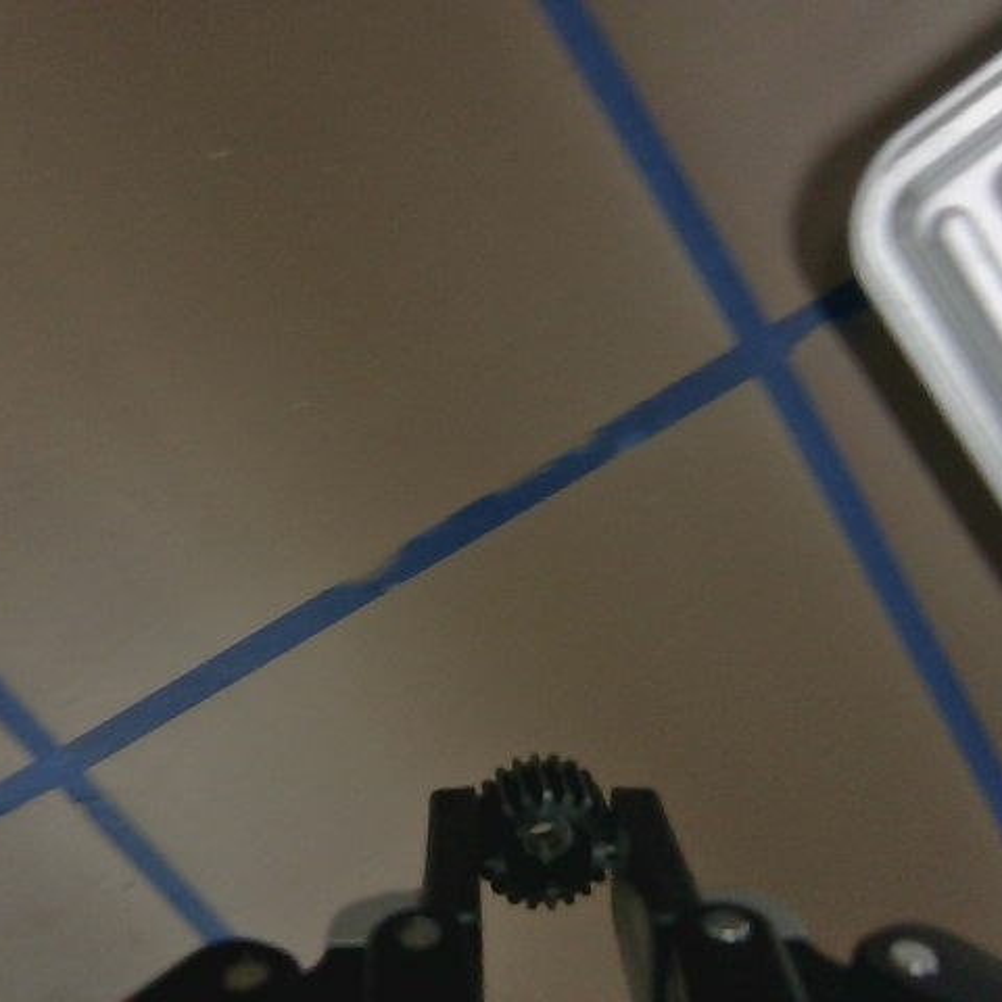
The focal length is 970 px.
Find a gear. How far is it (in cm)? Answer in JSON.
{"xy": [543, 808], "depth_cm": 14.2}
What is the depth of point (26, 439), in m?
0.257
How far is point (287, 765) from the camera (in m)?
0.293
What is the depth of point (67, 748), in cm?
28.7
